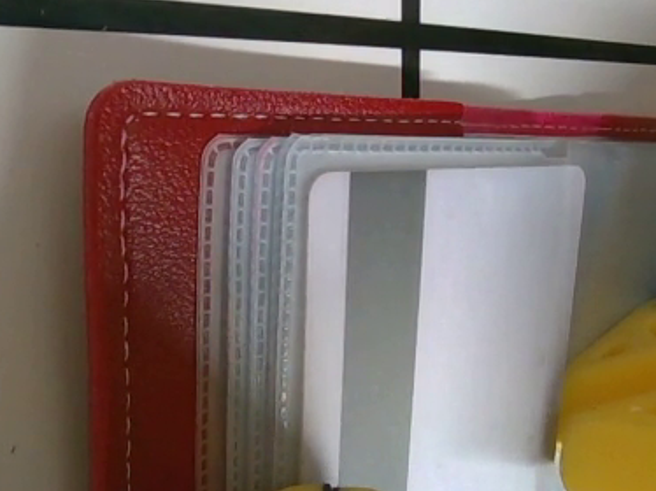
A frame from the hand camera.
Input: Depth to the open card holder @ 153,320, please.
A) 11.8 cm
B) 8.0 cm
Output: B
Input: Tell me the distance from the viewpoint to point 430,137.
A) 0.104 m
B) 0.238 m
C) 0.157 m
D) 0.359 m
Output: A
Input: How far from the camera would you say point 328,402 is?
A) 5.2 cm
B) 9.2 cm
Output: B
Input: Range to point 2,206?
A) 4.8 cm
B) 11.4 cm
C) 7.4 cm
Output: C
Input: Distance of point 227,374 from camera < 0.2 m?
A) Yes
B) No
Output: A
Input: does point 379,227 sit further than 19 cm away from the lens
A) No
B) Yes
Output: A
